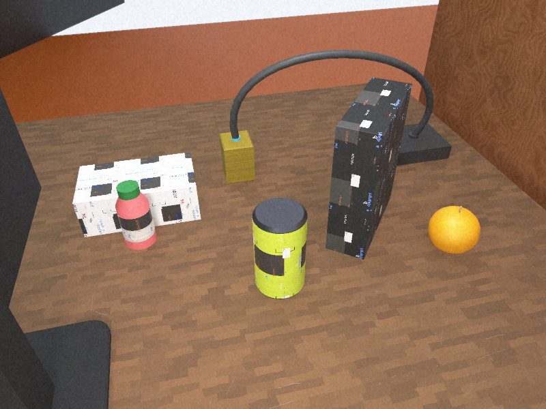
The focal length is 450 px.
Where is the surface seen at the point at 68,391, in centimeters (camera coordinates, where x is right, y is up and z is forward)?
(-21.7, -19.9, 47.2)

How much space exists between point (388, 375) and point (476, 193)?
0.40 meters

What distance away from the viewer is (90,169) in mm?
706

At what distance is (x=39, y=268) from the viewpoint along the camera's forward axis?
2.059 ft

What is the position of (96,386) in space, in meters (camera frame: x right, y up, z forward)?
(-0.189, -0.195, 0.477)

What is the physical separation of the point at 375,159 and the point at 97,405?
1.335 ft

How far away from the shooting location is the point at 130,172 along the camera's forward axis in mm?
699

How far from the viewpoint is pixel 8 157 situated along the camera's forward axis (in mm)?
522

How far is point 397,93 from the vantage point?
599 mm

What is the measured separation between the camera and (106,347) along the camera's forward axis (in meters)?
0.51

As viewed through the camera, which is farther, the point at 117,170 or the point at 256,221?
the point at 117,170

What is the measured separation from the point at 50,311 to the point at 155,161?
0.894 ft

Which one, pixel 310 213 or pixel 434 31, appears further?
pixel 434 31

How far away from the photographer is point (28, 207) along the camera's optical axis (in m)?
0.56

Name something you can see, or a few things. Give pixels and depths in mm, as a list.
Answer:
- can (280, 247): 518 mm
- box (155, 183): 673 mm
- bottle (134, 216): 618 mm

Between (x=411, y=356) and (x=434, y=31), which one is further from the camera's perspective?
(x=434, y=31)

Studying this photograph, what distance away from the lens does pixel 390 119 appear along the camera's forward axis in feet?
1.77

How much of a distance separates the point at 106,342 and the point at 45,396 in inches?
3.40
